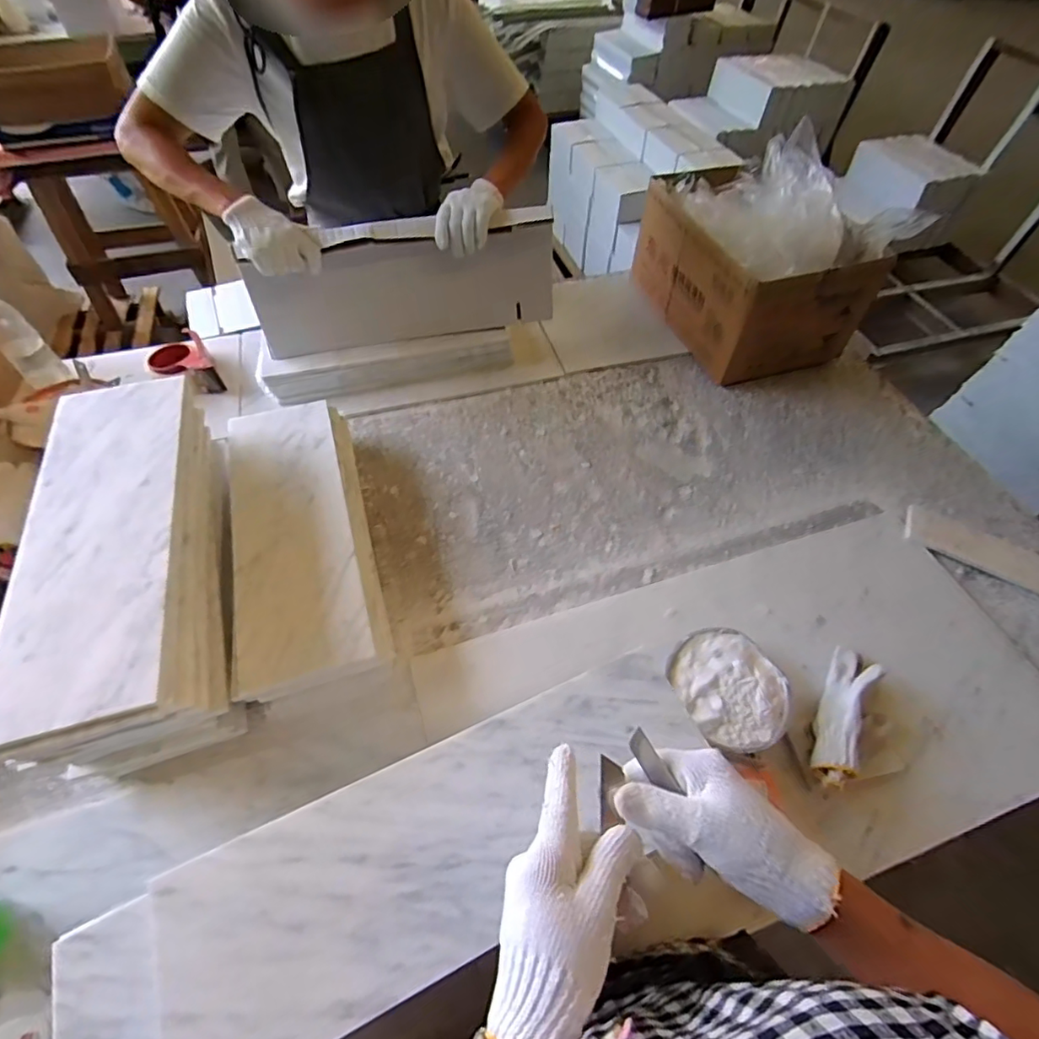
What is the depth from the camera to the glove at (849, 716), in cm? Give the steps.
Edges: (859, 655), (825, 786)
Real size parallel to the image plane ≈ 16.6 cm
Size in pixels = √((859 - 825)² + (786 - 655)²) = 135 px
Focal length ≈ 530 px
Distance = focal length × real size / size in pixels = 530 × 16.6 / 135 = 65.2 cm
